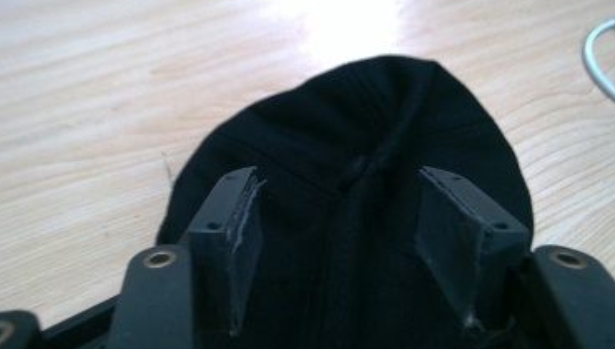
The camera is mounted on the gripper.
1. Do you have the black cap in sight?
yes
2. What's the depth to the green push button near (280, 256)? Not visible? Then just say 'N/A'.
N/A
3. Which one is less deep in the scene, pixel (554, 52) or pixel (266, 135)?
pixel (266, 135)
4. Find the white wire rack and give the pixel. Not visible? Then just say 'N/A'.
N/A
5. What's the straight distance from pixel (424, 5) over to pixel (15, 175)?
34.6 centimetres
